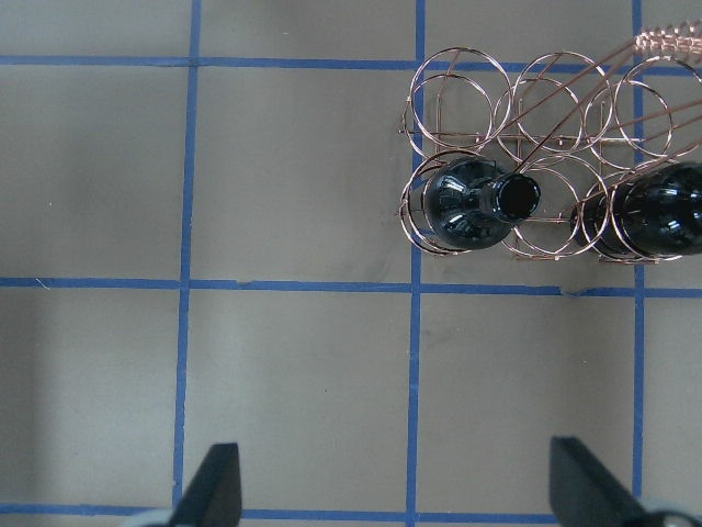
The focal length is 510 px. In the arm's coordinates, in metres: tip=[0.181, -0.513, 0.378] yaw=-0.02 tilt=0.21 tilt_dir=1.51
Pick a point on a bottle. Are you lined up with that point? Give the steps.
Bottle: at (472, 202)
Where the gripper would land: (364, 352)
Gap right in the picture ≈ 0.074 m
Gap up in the picture ≈ 0.116 m
Picture right, in the arm's axes = (cos(yaw), sin(yaw)) = (cos(-0.02), sin(-0.02)) = (1.000, -0.020)
Picture up, in the arm's axes = (-sin(yaw), cos(yaw)) = (0.020, 1.000)
Move = gap right · picture right + gap up · picture up = 0.074 · (1.000, -0.020) + 0.116 · (0.020, 1.000) = (0.076, 0.115) m
Goal = tip + move = (0.181, -0.513) + (0.076, 0.115) = (0.257, -0.398) m
Distance to move = √(0.076² + 0.115²) = 0.138 m
Lined up (within 0.02 m)? 0.138 ≥ 0.02, so no
